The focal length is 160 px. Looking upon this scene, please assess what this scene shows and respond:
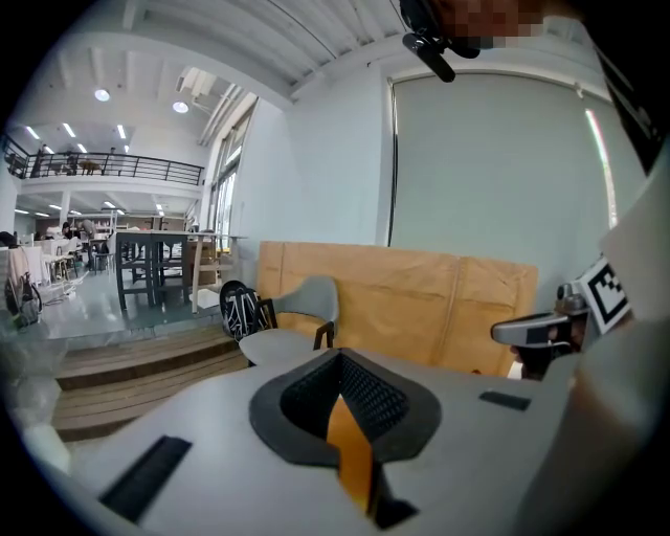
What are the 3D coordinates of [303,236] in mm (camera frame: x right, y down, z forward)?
(-275, -254, 1243)

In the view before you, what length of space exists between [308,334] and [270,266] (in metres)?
0.693

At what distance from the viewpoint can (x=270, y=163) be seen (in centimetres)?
154.6

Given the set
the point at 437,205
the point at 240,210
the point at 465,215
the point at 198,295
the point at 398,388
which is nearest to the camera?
the point at 398,388

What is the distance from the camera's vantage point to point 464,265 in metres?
0.620

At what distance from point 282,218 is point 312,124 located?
956mm

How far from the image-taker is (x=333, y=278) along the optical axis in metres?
1.020

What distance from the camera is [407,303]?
76.9 cm

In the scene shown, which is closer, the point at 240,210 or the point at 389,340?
the point at 389,340

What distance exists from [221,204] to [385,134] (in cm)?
445.4

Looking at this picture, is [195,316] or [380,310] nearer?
[380,310]

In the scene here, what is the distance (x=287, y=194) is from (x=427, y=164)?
1189 millimetres

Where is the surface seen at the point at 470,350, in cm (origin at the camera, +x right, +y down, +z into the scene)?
(66.4, 41.3, 59.1)

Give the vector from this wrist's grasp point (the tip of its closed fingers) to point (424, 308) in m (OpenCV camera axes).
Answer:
(0.432, 0.153, 0.613)

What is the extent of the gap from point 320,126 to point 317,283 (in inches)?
53.19

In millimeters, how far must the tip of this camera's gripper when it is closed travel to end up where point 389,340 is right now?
851

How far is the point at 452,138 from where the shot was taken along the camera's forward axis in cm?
75.5

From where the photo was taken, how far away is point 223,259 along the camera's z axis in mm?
1860

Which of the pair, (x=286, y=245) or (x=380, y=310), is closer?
(x=380, y=310)

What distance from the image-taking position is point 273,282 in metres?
1.348

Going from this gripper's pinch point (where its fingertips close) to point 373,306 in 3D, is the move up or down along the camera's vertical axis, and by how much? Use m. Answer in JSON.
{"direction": "down", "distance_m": 0.170}

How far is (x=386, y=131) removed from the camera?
0.890m

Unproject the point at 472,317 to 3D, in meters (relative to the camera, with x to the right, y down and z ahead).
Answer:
(0.644, 0.240, 0.595)

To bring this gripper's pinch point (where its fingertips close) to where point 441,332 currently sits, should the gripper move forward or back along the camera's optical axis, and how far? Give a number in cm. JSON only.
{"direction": "forward", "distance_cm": 56.6}

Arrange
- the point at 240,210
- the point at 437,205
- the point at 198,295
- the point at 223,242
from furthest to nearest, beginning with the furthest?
the point at 223,242, the point at 240,210, the point at 198,295, the point at 437,205

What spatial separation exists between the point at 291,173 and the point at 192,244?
5.782ft

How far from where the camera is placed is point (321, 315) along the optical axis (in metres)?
0.976
